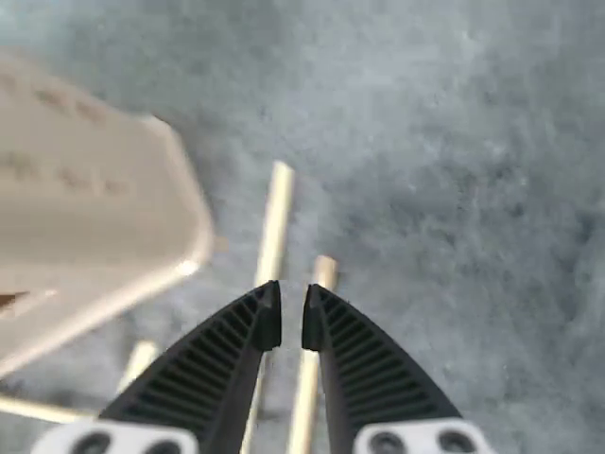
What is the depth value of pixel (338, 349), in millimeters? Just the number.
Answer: 101
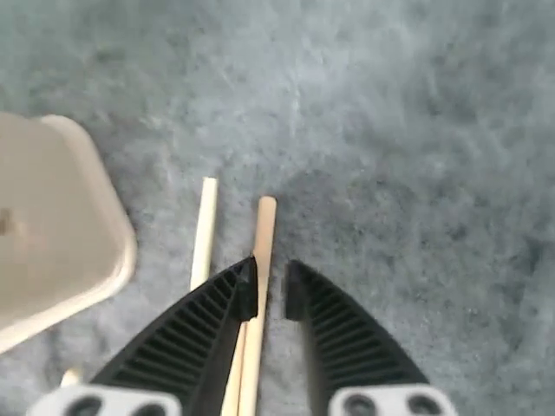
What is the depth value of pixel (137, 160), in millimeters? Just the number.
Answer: 141
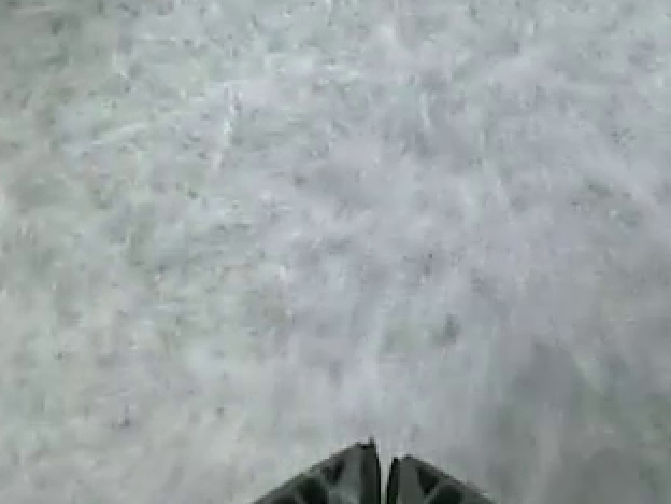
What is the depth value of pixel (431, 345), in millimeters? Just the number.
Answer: 182
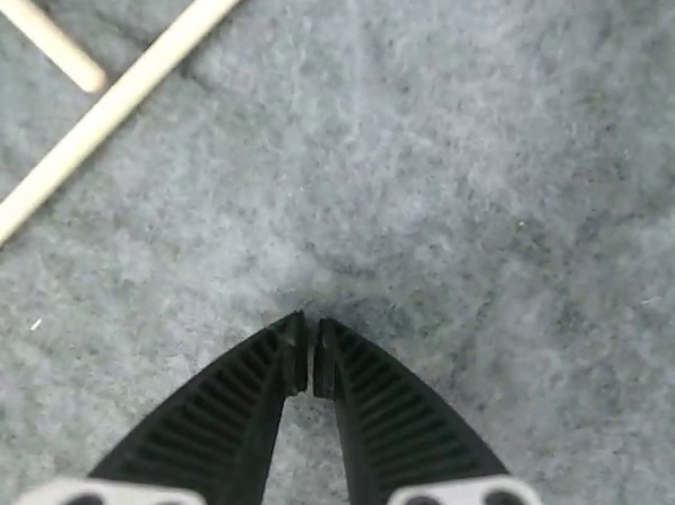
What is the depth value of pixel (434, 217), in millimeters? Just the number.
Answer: 118
